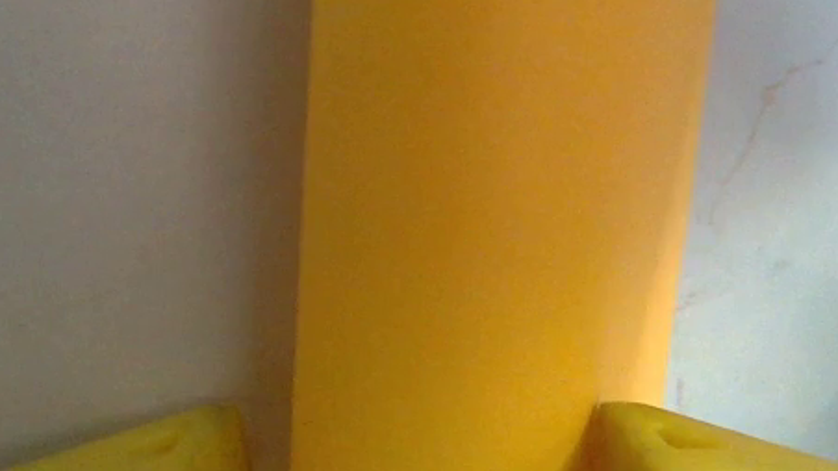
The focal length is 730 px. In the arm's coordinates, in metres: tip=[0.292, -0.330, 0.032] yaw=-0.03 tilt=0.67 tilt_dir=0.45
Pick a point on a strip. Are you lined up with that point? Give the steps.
Strip: at (505, 132)
Spot straight below the gripper: (417, 440)
Offset right in the picture ≈ 0.011 m
Offset up in the picture ≈ 0.039 m
Picture right, in the arm's axes = (cos(yaw), sin(yaw)) = (cos(-0.03), sin(-0.03)) = (1.000, -0.030)
Picture up, in the arm's axes = (-sin(yaw), cos(yaw)) = (0.030, 1.000)
Move = offset right × picture right + offset up × picture up = 0.011 × (1.000, -0.030) + 0.039 × (0.030, 1.000) = (0.012, 0.039) m
Goal = tip + move = (0.292, -0.330) + (0.012, 0.039) = (0.304, -0.291) m
Distance to move = √(0.012² + 0.039²) = 0.041 m
Lined up (within 0.02 m)? 0.041 ≥ 0.02, so no
